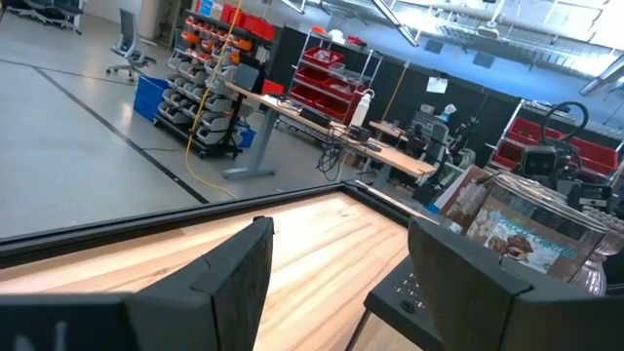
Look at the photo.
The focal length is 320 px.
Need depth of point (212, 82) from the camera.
9.4 feet
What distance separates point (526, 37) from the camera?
14.0 feet
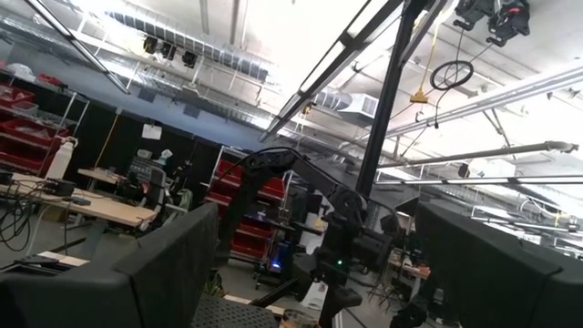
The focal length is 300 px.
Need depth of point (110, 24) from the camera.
12.5 feet
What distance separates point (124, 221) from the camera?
6.0 feet
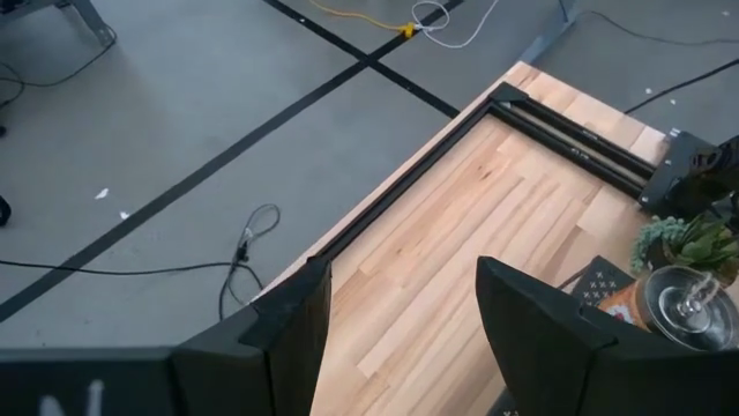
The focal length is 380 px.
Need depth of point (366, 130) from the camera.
6.1 feet
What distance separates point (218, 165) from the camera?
5.7 feet
